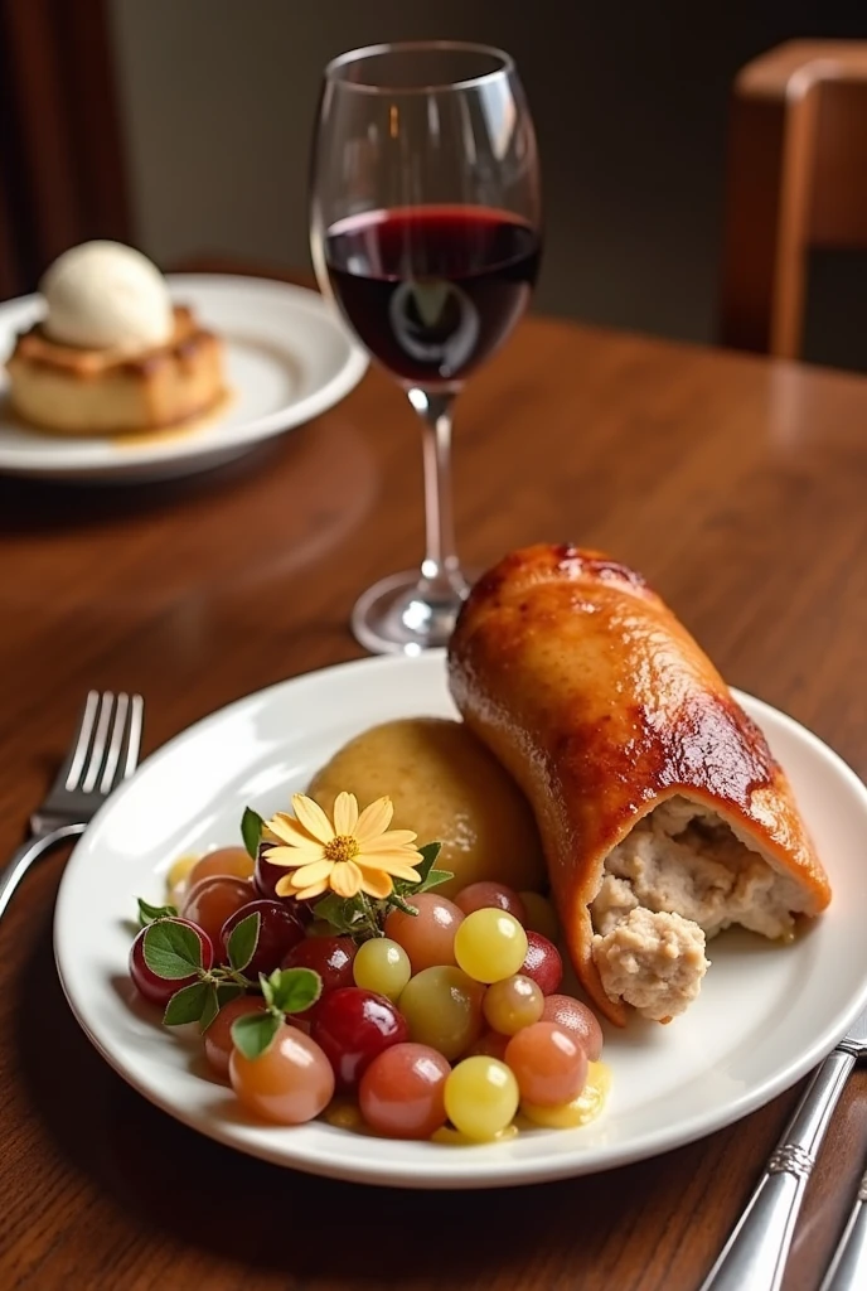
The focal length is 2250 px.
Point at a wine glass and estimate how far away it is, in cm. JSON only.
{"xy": [425, 264], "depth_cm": 77.6}
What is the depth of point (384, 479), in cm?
94.4
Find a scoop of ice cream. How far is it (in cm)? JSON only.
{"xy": [106, 299], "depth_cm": 98.1}
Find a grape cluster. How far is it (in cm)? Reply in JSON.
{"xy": [393, 1007], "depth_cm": 57.0}
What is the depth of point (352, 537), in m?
0.899
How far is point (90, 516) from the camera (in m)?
0.931
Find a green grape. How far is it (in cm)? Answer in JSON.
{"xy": [442, 1010], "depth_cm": 56.9}
